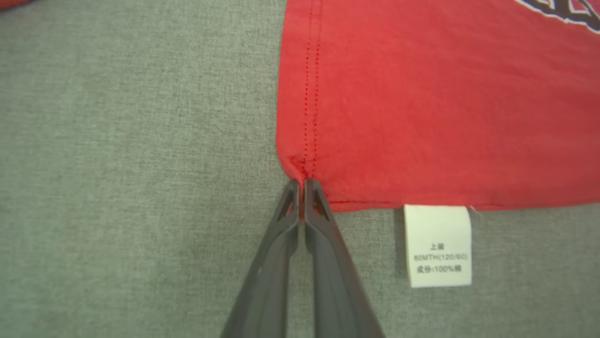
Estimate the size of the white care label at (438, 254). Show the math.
Real size ≈ 3.1 cm
Endpoints: (437, 206), (440, 286)
Size in the image = √((440 − 437)² + (286 − 206)²) = 80 px
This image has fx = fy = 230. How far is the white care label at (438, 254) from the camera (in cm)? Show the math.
Depth = focal length × real size ÷ size in the image = 230 × 3.1 ÷ 80 = 8.9 cm
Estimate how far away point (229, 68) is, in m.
0.103
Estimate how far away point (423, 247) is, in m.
0.090
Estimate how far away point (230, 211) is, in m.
0.091
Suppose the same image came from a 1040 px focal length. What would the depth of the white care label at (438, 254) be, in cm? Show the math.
Depth = focal length × real size ÷ size in the image = 1040 × 3.1 ÷ 80 = 40.3 cm
